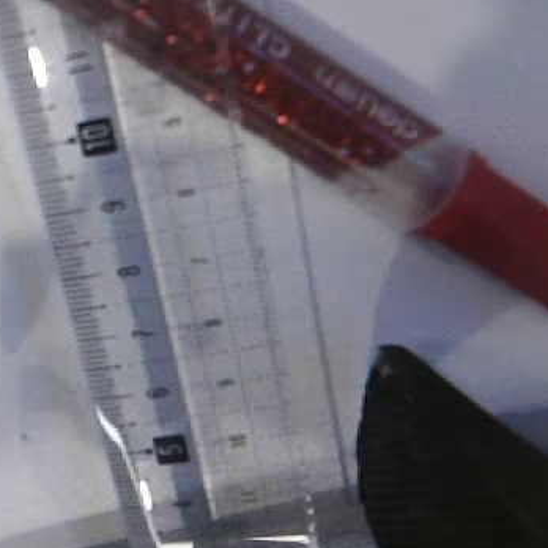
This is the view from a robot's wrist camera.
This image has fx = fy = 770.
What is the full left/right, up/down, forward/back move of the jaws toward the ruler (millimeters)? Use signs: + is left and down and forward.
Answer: (-8, +2, -5)
